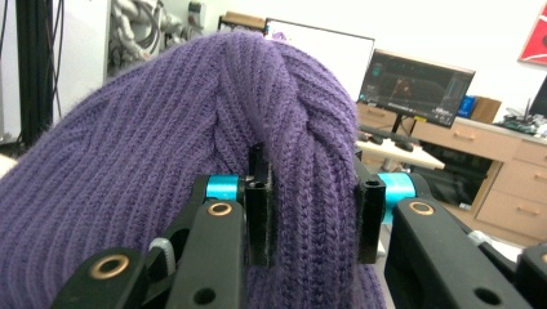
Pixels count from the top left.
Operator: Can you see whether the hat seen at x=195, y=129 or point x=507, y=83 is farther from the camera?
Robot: point x=507, y=83
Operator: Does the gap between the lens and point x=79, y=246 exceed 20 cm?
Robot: no
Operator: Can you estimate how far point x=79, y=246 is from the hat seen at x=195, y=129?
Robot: around 6.8 cm
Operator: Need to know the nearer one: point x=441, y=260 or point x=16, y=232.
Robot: point x=441, y=260
